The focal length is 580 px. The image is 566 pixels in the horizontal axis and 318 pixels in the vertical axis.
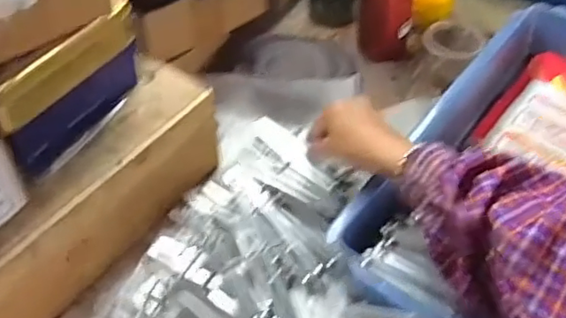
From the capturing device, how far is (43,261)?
0.467m

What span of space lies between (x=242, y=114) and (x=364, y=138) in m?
0.199

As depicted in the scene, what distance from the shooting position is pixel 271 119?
636 mm

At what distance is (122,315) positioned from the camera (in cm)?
49.6

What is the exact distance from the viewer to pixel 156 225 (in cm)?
57.1

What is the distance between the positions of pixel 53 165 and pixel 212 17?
23.4cm

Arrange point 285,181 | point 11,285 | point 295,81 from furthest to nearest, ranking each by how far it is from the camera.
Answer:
1. point 295,81
2. point 285,181
3. point 11,285

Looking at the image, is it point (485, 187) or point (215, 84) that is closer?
point (485, 187)

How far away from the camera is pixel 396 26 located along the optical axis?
68.2 cm

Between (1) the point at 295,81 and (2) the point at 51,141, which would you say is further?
(1) the point at 295,81

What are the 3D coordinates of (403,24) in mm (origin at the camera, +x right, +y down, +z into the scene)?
(147, -164, 682)

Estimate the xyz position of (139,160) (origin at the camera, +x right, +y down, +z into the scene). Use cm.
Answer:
(-12.2, -0.2, 51.4)

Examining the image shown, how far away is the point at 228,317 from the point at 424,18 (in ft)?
1.452

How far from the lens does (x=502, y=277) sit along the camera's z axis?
0.369 m

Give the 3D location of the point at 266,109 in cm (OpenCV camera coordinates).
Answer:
(-1.7, -5.7, 64.8)

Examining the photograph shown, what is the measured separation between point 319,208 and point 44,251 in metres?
0.235

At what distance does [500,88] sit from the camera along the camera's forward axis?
67.8 centimetres

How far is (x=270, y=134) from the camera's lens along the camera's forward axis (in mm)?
621

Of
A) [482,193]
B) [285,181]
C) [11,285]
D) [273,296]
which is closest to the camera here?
[482,193]

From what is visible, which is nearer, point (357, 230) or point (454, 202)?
point (454, 202)

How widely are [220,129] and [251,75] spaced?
91mm

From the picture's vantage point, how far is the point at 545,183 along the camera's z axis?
1.342 ft

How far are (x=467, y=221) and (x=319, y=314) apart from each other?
18.6 centimetres
